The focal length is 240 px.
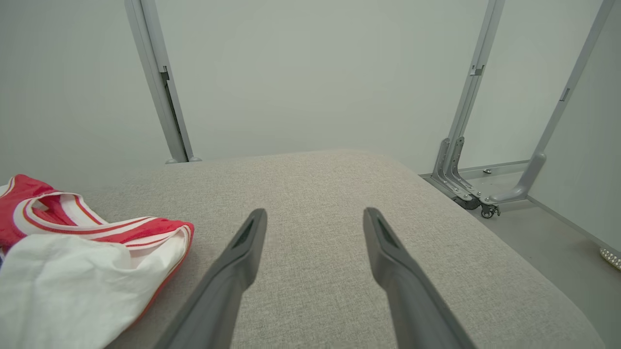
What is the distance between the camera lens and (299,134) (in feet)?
2.715

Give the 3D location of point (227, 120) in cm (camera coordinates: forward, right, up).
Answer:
(74.7, -26.2, 22.6)

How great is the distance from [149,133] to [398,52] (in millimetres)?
820

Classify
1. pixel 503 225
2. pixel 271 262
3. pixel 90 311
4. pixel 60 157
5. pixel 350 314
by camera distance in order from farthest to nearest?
pixel 503 225, pixel 60 157, pixel 271 262, pixel 350 314, pixel 90 311

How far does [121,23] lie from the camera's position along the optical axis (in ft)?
1.854

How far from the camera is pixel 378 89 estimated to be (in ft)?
2.684

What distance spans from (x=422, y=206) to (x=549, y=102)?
1.231 m

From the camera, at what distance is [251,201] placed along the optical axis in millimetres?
323

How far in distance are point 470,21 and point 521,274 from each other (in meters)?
0.903

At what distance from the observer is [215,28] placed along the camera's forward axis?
0.622 meters

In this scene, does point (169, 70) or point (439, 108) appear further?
point (439, 108)

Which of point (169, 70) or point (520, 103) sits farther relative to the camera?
point (520, 103)

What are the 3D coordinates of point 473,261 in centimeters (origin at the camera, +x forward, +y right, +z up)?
(25.1, 17.4, -7.4)

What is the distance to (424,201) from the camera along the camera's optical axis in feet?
1.153

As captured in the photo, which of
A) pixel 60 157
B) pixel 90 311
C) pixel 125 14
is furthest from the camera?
pixel 60 157

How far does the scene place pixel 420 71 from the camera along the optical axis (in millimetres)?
821

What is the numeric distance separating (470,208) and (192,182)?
1.015 meters

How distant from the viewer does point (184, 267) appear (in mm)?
225

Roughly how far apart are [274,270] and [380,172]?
10.96 inches

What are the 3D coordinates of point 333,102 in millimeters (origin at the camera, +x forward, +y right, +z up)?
(800, 74, 305)

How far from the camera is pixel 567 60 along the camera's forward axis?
36.91 inches

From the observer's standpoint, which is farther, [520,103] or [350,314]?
[520,103]
